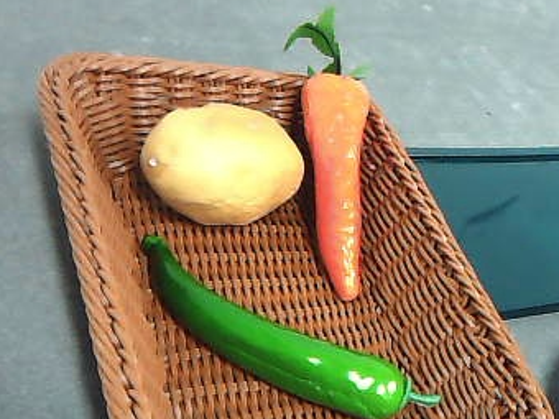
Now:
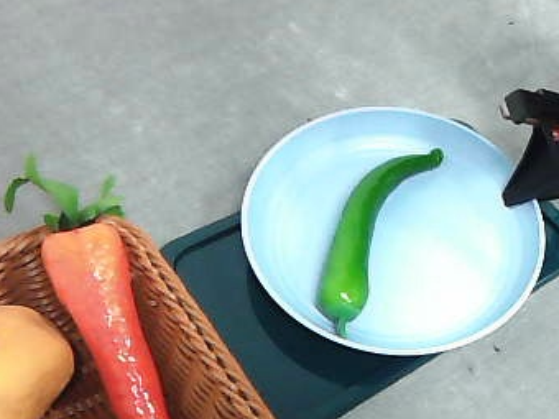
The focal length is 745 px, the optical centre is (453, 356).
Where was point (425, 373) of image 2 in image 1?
out of view
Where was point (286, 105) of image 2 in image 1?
[471, 96]
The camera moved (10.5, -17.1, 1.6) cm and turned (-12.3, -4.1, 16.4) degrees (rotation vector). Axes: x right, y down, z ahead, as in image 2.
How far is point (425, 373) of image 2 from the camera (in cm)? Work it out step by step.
In image 1: out of view, so can't triangulate
Depth ≈ 47.8 cm
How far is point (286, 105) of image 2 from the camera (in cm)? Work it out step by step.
In image 1: (471, 96)
Lens distortion: small
With the camera's turn undone = (471, 96) rotated by (12.3, 4.1, -16.4) degrees = (422, -101)
Shift in y = -101 − 105 = -206 px
Pixels from centre = -101 − 356 = -457 px
Depth = (focal length × move down − pixels from centre × move ahead) / shift = (745 × (-17.1) − (-457) × 1.6) / (-206) = (-12739.5 − (-731.2)) / (-206) = -12008.3 / (-206) = 58.3 cm
